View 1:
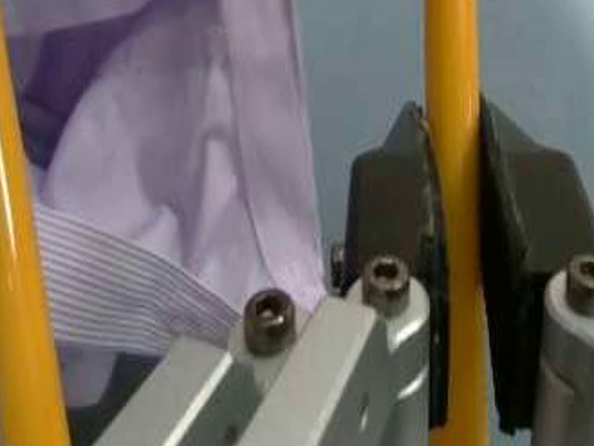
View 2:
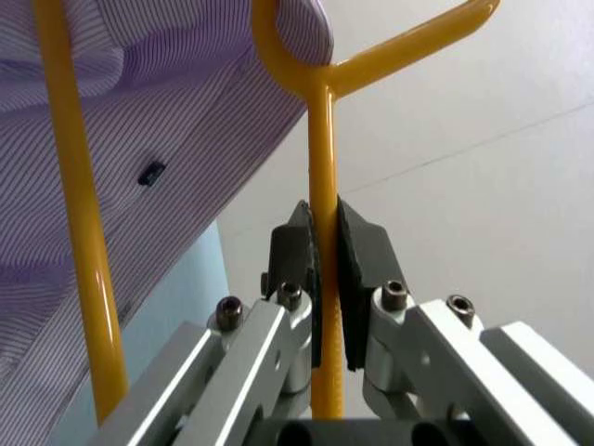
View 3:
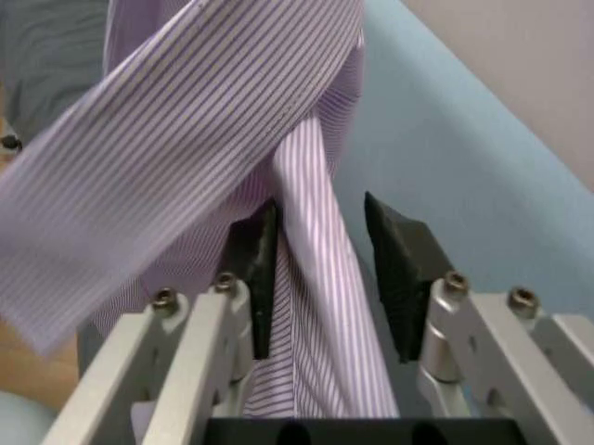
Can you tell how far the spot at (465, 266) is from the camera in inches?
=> The distance from the camera to the spot at (465, 266) is 22.8 inches.
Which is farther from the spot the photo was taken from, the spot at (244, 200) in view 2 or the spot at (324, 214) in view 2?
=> Seen from the camera, of the spot at (244, 200) in view 2 and the spot at (324, 214) in view 2 the further one is the spot at (244, 200) in view 2.
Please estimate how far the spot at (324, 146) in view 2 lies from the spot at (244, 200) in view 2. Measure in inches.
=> Taking depth into account, the spot at (324, 146) in view 2 and the spot at (244, 200) in view 2 are 20.7 inches apart.
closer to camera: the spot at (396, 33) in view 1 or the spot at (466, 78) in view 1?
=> Between the spot at (396, 33) in view 1 and the spot at (466, 78) in view 1, the lens is nearest to the spot at (466, 78) in view 1.
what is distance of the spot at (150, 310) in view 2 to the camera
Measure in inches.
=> The spot at (150, 310) in view 2 is at a depth of 18.4 inches.
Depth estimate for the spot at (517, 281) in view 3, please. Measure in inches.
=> The range from the camera to the spot at (517, 281) in view 3 is 20.3 inches.
